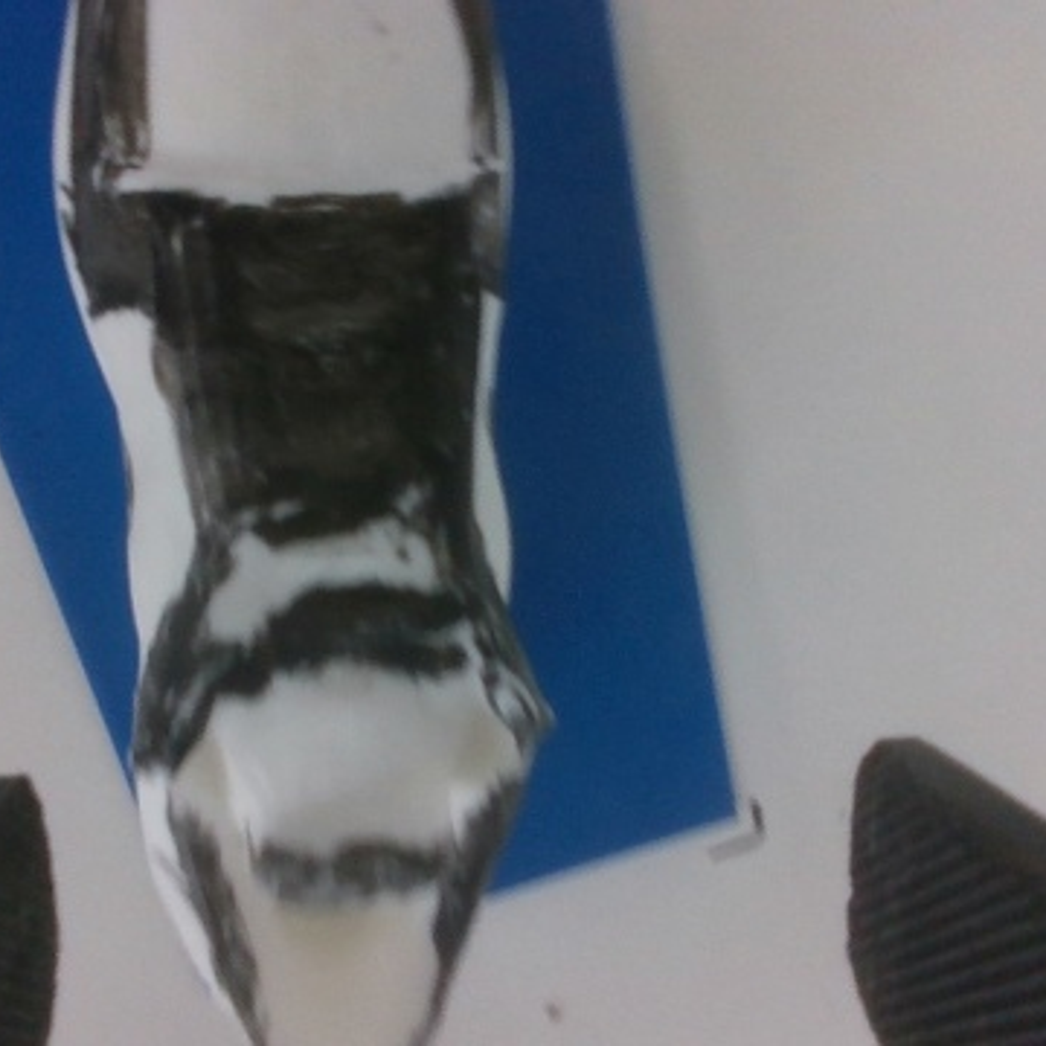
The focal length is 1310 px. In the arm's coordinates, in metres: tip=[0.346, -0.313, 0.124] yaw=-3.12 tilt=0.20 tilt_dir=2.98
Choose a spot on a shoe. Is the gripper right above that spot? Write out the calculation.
Shoe: at (315, 553)
Going straight down, the gripper lands at: (429, 715)
Gap right in the picture ~ -0.009 m
Gap up in the picture ~ 0.014 m
Picture right, in the arm's axes = (cos(yaw), sin(yaw)) = (cos(-3.12), sin(-3.12)) = (-1.000, -0.022)
Picture up, in the arm's axes = (-sin(yaw), cos(yaw)) = (0.022, -1.000)
Move = gap right * picture right + gap up * picture up = -0.009 * (-1.000, -0.022) + 0.014 * (0.022, -1.000) = (0.009, -0.014) m
New position = tip + move = (0.346, -0.313) + (0.009, -0.014) = (0.355, -0.327) m
Length of the move = sqrt(0.009**2 + (-0.014)**2) = 0.017 m
Lined up (within 0.02 m)? 0.017 < 0.02, so yes
